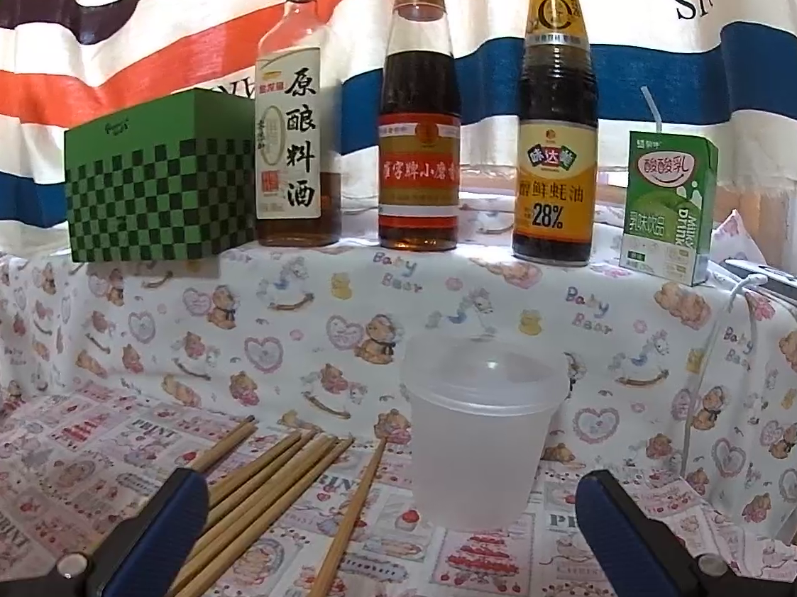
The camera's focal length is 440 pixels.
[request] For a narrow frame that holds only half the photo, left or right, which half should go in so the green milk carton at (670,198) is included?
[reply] right
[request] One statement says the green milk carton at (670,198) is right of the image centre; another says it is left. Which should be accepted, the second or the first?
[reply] the first
